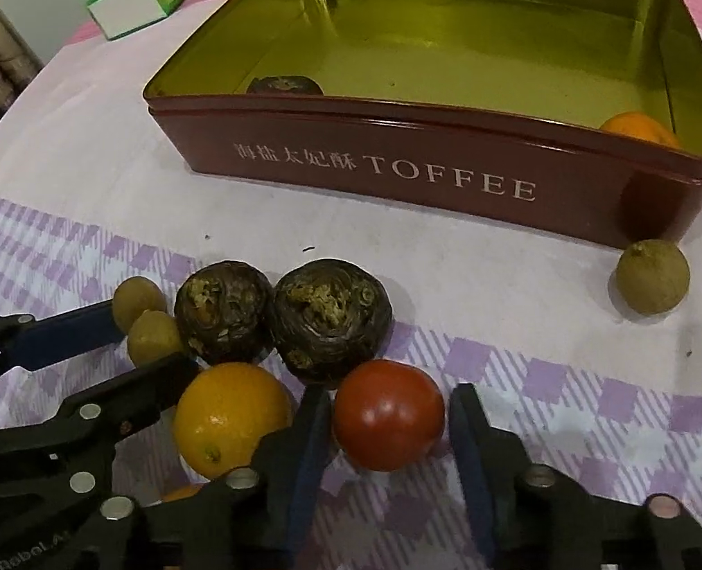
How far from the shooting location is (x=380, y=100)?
0.398 feet

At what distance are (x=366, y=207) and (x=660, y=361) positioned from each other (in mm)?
124

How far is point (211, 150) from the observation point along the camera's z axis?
18.2cm

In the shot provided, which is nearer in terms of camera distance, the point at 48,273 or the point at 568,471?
the point at 568,471

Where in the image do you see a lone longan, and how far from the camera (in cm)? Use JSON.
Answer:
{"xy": [653, 276], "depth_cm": 10.6}

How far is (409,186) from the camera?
153 millimetres

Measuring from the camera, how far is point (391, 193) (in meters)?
0.161

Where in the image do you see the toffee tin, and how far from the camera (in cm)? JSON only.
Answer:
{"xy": [391, 178], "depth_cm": 15.3}

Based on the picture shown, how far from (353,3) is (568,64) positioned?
15.5 cm

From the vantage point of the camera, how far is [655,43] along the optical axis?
16.7 centimetres

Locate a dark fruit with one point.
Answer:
(284, 86)

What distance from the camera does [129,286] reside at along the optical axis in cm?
15.7

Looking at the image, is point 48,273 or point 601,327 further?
point 48,273

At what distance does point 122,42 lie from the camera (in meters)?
0.353

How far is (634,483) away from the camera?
0.098 metres

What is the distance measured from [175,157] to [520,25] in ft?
0.693

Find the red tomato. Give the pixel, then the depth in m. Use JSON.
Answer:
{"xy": [389, 415], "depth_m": 0.105}

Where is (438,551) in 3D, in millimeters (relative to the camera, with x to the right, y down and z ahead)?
(24, 80, 108)

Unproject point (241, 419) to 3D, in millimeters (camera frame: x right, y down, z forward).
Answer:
(-30, 36, 108)

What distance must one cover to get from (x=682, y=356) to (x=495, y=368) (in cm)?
6.7

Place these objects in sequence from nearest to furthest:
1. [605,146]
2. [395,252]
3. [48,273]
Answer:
[605,146]
[395,252]
[48,273]

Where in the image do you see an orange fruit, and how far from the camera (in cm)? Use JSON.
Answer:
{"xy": [641, 127], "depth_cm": 11.1}
